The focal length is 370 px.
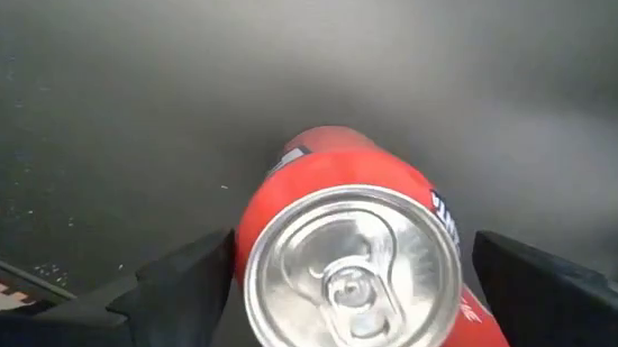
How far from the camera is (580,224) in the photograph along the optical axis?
220mm

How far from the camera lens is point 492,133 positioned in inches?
8.25

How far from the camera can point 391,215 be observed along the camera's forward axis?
92 millimetres

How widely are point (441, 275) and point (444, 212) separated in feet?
0.054

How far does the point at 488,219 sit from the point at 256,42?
174mm

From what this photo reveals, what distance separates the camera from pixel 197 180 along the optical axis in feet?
0.720

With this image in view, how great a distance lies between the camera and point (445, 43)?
199 millimetres

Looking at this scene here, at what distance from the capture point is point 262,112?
20.9 cm

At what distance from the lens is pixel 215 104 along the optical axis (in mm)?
209

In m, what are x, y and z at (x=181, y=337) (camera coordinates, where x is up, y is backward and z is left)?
(-0.033, -0.074, 0.026)

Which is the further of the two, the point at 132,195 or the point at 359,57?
the point at 132,195

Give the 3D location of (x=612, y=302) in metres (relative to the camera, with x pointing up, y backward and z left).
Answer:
(-0.023, -0.061, -0.053)

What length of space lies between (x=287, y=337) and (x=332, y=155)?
0.163 feet

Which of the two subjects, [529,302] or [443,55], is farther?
[443,55]

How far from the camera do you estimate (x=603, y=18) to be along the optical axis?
0.638 feet

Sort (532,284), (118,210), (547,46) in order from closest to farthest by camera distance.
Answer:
1. (532,284)
2. (547,46)
3. (118,210)

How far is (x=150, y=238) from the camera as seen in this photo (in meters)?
0.228

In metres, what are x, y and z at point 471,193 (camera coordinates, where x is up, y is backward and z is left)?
(-0.012, -0.218, -0.099)

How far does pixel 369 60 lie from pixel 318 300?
14.7 centimetres

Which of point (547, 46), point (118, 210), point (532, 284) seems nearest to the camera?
point (532, 284)

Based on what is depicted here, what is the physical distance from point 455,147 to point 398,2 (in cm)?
8.8

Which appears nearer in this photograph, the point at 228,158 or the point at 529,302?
the point at 529,302

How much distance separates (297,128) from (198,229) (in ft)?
0.288
